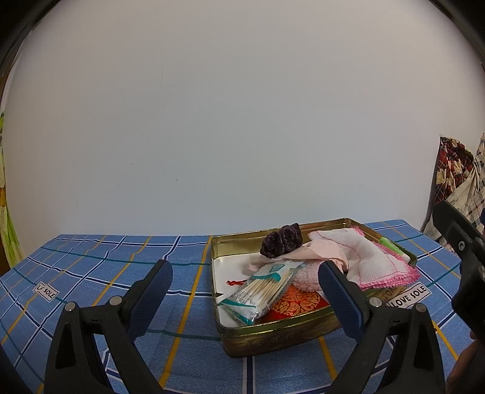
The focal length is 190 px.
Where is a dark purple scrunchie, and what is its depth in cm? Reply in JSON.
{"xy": [282, 241], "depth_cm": 20.8}
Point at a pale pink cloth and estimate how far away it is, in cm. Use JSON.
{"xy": [315, 253], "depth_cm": 20.0}
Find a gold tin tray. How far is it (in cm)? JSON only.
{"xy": [272, 336], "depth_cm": 13.2}
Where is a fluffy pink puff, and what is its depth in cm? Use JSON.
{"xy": [306, 276], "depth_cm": 19.4}
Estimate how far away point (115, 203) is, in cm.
41.1
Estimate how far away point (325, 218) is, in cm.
42.2
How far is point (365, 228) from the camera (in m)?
0.297
